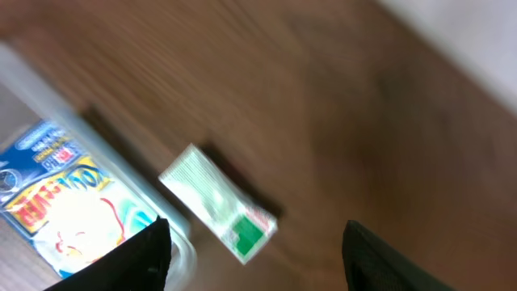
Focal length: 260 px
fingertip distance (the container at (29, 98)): 12.3 inches.
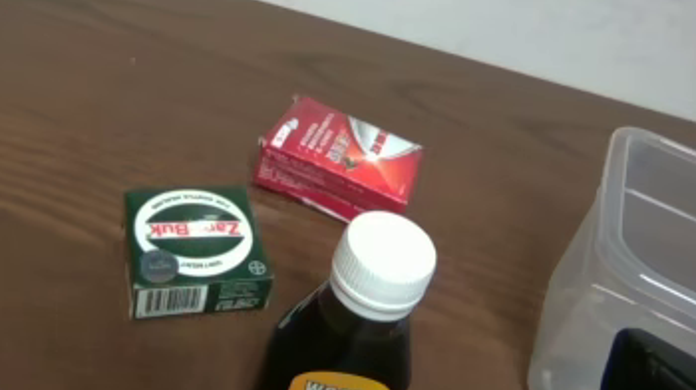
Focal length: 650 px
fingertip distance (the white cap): 4.1 inches.
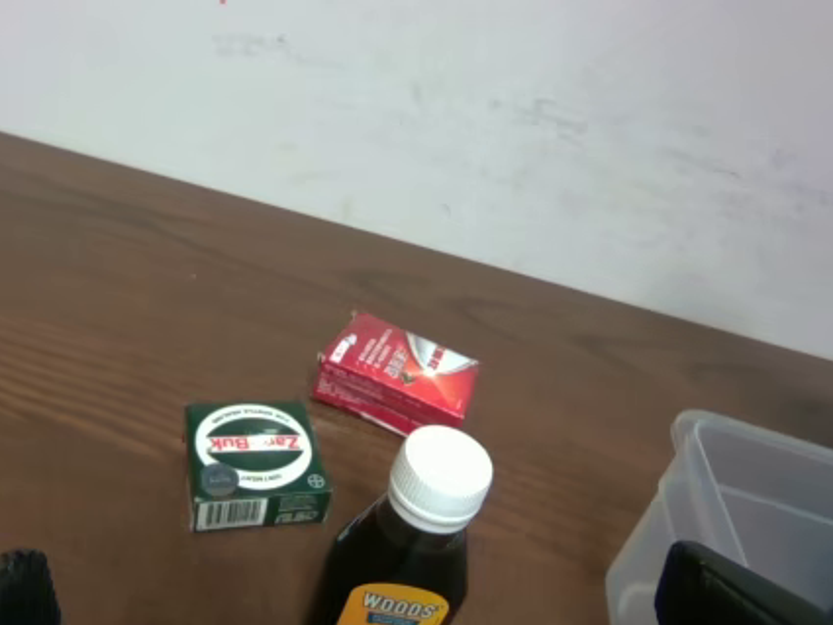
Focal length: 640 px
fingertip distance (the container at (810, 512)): 12.8 inches.
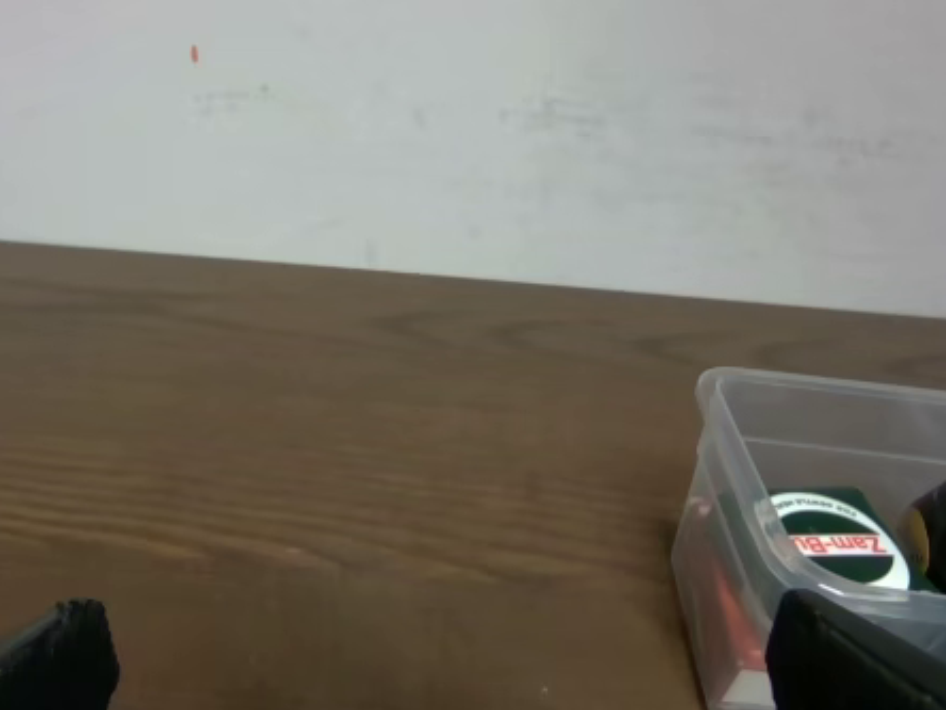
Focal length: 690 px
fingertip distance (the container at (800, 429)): 10.9 inches.
